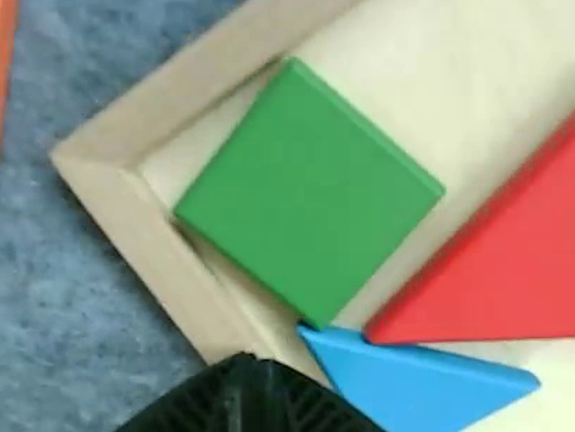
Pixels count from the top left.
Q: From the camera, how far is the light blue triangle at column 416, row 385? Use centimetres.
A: Somewhere near 12.0 cm.
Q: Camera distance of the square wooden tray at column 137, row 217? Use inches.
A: About 4.6 in.
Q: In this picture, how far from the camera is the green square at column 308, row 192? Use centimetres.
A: It's 11.3 cm away.
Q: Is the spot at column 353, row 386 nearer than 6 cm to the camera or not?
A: No.
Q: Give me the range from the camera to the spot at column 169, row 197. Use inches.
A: The camera is 4.8 in from the spot at column 169, row 197.
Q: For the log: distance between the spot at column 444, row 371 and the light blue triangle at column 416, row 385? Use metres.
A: Best guess: 0.006 m.
